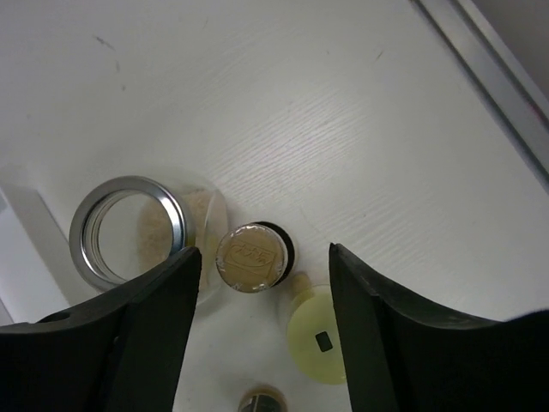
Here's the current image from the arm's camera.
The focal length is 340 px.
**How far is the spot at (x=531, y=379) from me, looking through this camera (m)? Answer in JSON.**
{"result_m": 0.036}

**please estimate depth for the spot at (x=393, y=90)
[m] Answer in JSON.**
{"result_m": 0.298}

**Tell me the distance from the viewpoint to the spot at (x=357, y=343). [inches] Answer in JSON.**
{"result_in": 3.9}

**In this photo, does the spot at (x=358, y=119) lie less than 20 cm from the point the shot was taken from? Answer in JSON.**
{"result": false}

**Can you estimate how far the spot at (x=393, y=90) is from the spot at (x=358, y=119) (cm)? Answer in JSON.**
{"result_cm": 4.1}

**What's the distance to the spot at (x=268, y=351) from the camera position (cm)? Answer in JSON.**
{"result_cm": 27.6}

